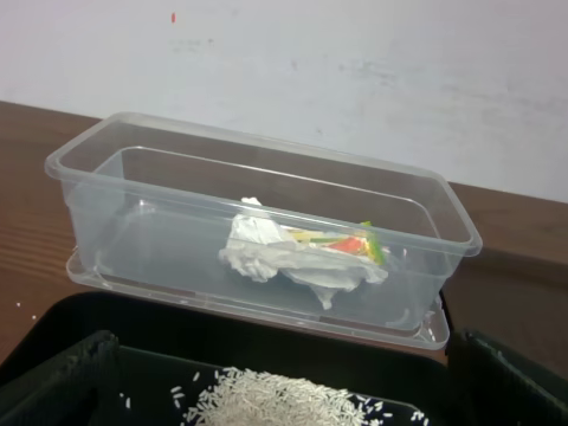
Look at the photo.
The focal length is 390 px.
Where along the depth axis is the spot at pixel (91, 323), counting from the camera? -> 26.0 cm
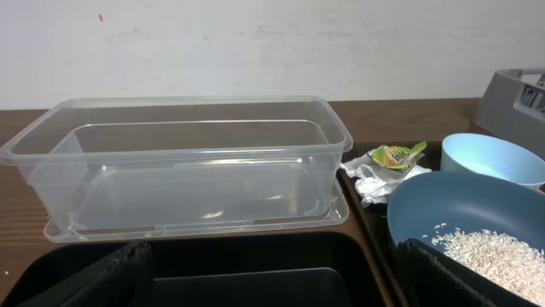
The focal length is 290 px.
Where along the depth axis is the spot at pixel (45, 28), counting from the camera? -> 48.7 cm
